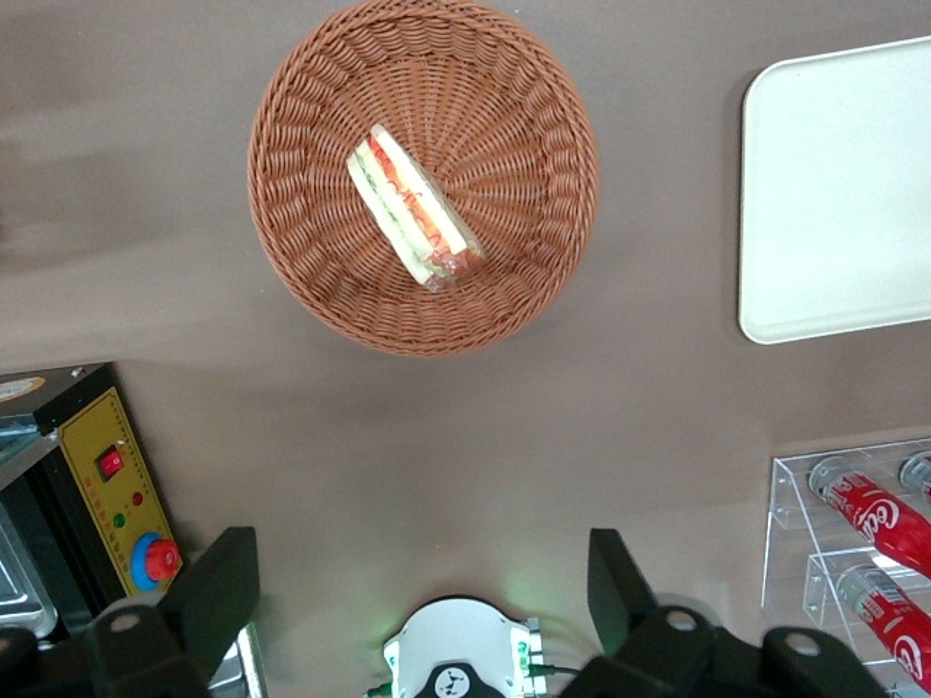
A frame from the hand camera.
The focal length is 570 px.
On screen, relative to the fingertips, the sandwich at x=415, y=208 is higher.
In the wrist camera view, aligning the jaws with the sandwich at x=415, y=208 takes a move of 0.028 meters to the left and 0.119 meters up.
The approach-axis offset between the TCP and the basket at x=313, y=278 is 0.364 meters.
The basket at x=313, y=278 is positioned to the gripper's left.
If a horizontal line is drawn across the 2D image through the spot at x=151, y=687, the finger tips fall above it.
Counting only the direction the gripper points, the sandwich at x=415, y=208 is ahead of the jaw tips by 0.294 meters.
